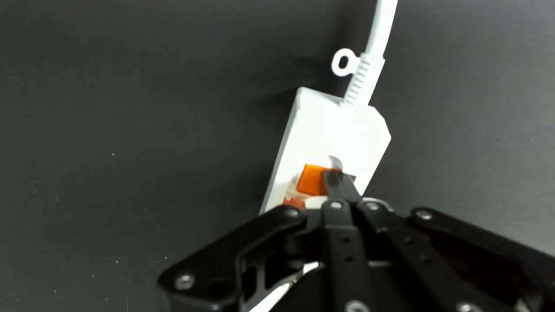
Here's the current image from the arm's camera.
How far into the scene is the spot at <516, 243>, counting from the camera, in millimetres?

105

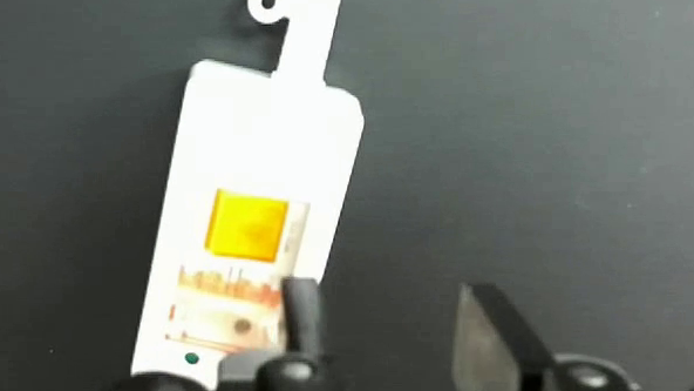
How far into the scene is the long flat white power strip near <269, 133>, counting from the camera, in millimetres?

255

